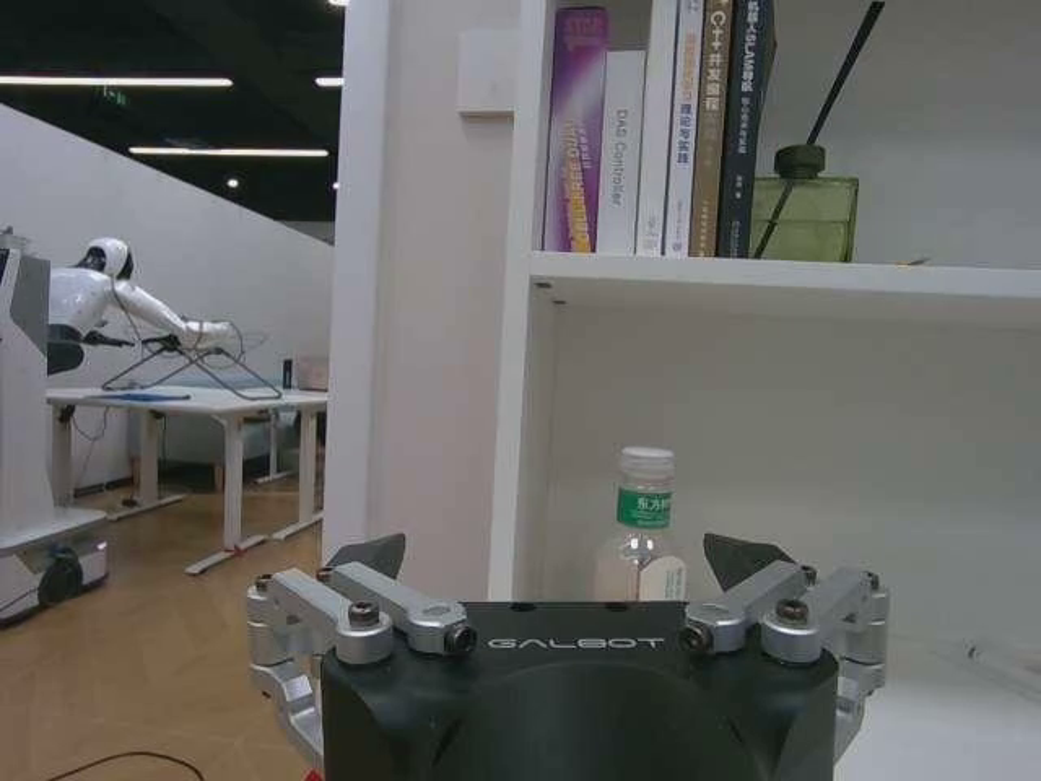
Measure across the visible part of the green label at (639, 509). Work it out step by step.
True span: about 3.7 cm
Opposite edges: (619, 507), (669, 512)
Apparent span = sqrt((669 - 619)^2 + (512 - 507)^2) = 50 px
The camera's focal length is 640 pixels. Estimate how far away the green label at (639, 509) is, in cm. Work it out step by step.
Depth = focal length * true span / apparent span = 640 * 3.7 / 50 = 47.4 cm
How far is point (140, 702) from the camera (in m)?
1.794
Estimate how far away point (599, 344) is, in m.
0.694
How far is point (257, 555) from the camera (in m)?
3.092
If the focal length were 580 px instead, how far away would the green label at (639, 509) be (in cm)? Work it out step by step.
Depth = focal length * true span / apparent span = 580 * 3.7 / 50 = 42.9 cm
